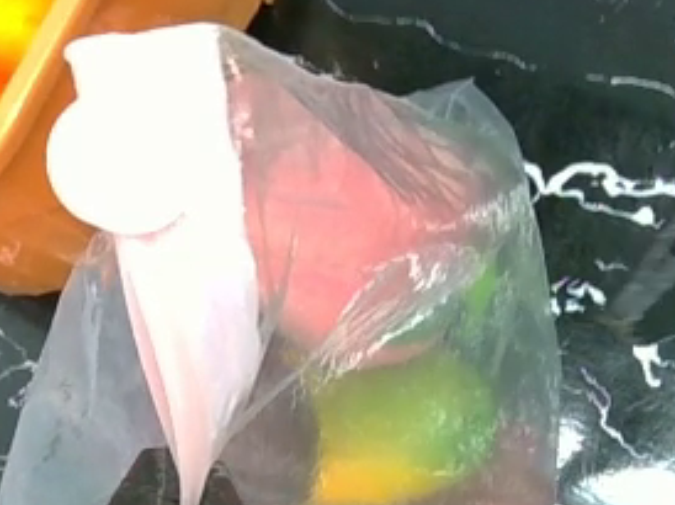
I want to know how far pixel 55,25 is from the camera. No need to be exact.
0.30 metres

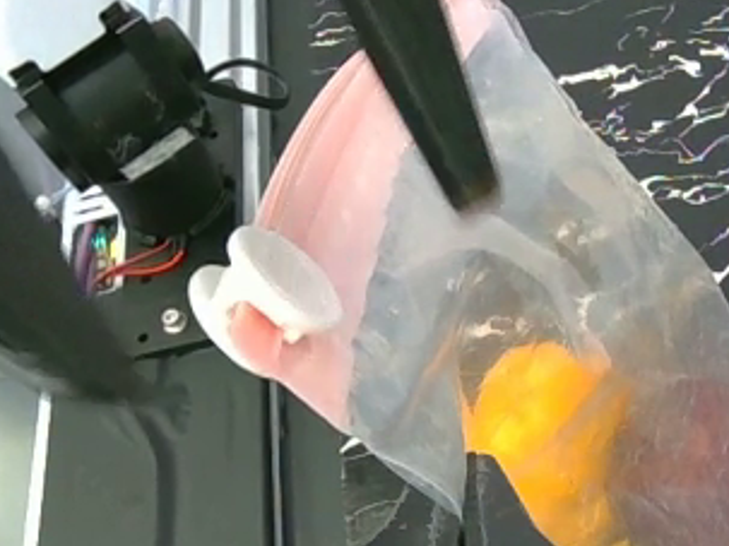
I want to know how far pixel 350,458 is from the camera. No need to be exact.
0.47 metres

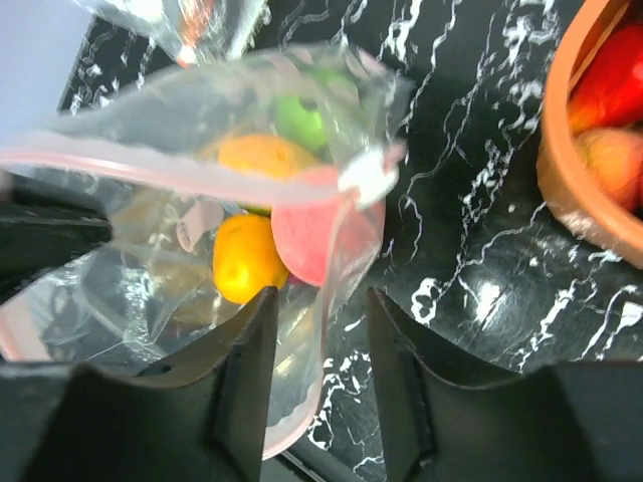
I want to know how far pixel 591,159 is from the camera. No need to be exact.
0.25 metres

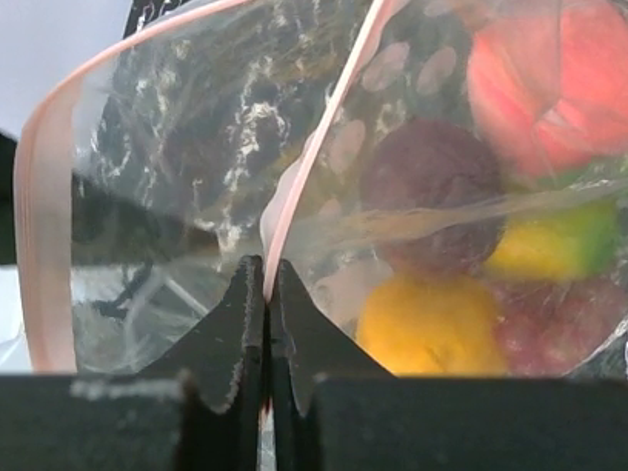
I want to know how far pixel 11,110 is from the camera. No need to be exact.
0.65 metres

